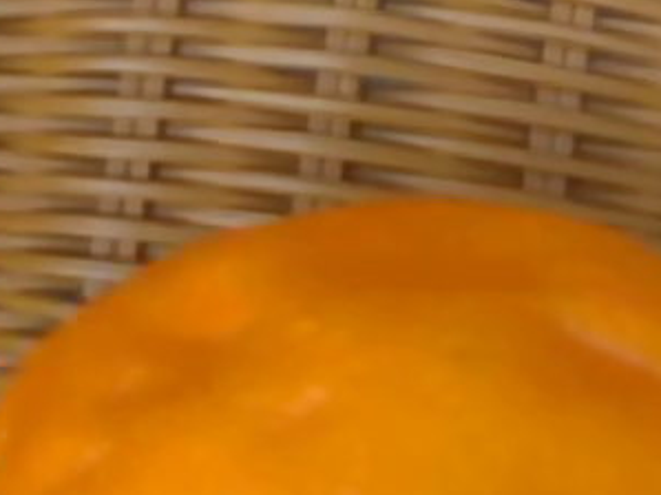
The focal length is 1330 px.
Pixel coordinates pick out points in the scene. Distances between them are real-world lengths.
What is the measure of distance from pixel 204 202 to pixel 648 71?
0.060m

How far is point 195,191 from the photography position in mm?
174

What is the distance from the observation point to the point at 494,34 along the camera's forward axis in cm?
17.1

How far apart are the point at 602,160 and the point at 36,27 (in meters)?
0.076

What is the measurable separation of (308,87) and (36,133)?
0.036 metres

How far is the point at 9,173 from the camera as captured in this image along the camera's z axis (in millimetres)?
176

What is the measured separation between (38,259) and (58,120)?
0.72 inches

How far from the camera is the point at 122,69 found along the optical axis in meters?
0.173

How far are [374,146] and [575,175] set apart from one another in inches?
1.03

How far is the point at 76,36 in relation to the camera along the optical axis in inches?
6.84

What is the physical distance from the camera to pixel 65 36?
0.174 m

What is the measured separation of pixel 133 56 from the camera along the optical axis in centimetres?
17.2

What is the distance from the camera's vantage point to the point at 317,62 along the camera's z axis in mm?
171

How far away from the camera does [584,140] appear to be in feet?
0.562

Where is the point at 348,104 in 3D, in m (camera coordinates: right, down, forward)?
(0.002, -0.018, 0.171)

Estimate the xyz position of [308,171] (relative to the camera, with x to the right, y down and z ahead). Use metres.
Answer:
(-0.003, -0.010, 0.172)

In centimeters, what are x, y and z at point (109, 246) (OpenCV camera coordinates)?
(-2.9, 0.0, 17.4)

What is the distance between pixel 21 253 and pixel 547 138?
0.230 feet
